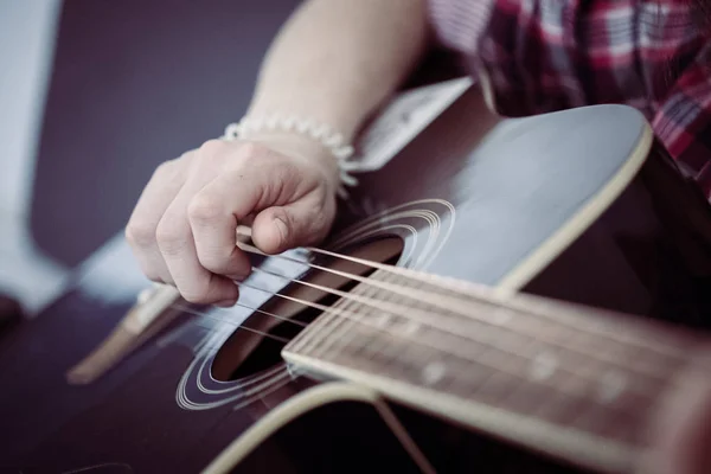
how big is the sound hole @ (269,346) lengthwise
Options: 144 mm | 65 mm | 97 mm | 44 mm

97 mm

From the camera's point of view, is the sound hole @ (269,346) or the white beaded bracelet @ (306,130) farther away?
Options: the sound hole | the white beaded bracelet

the white beaded bracelet

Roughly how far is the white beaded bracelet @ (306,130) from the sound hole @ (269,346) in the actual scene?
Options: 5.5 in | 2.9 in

5.5 in

